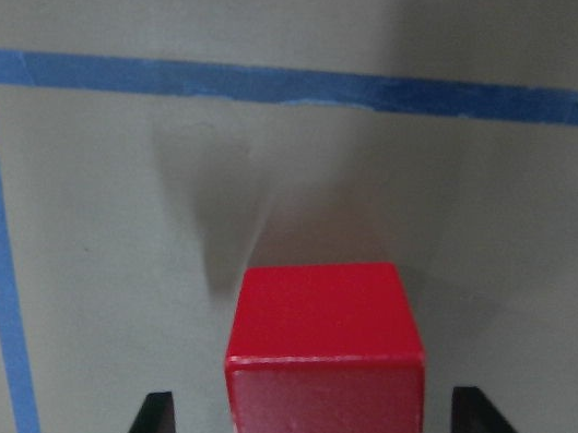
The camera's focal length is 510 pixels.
distance from camera to the spot at (141,389)? I need it in millimeters. Tell me briefly.
Roughly 192 millimeters from the viewpoint.
distance from camera to the spot at (62,420)? I need it in millimeters. Tell me briefly.
Roughly 200 millimeters from the viewpoint.
distance from camera to the spot at (431,82)? I need it in millimeters. Tell me briefly.
Roughly 145 millimeters from the viewpoint.
distance from camera to the spot at (266,247)? I need it in millimeters. Tell me briefly.
Roughly 167 millimeters from the viewpoint.
distance from camera to the spot at (250,201)? I need it in millimeters. Tell me briefly.
Roughly 161 millimeters from the viewpoint.
distance from camera to the spot at (426,263)? I need it in millimeters. Tell me briefly.
Roughly 167 millimeters from the viewpoint.
